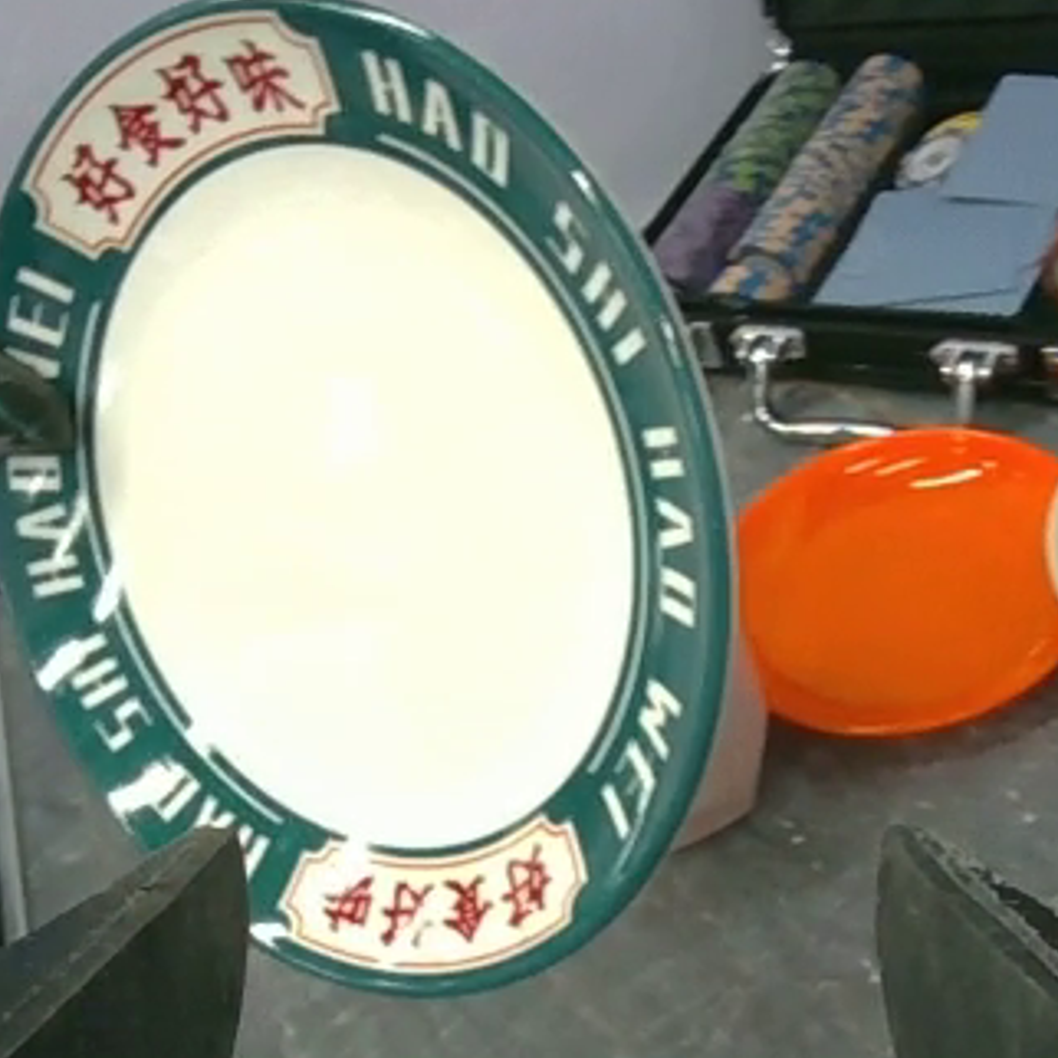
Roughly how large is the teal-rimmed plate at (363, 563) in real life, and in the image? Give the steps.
Actual size: about 19.2 cm
Opposite edges: (185, 9), (522, 974)
Size in pixels = sqrt((522 - 185)^2 + (974 - 9)^2) = 1022 px
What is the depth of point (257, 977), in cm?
54.0
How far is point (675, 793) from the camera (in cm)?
24.8
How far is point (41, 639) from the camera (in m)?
0.338
